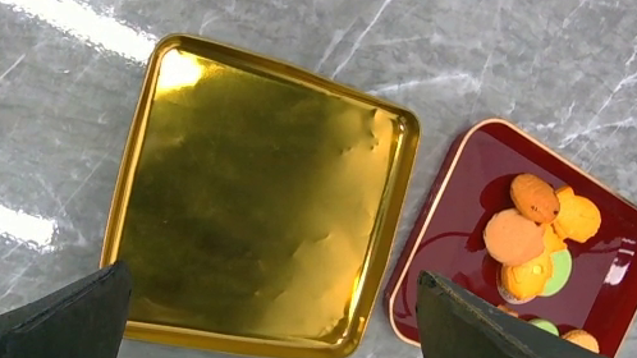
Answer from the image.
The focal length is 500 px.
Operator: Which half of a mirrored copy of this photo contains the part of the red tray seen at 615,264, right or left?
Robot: Left.
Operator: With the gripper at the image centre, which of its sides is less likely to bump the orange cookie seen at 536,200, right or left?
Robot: Left.
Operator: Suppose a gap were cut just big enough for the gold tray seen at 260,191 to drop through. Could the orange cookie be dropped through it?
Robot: Yes.
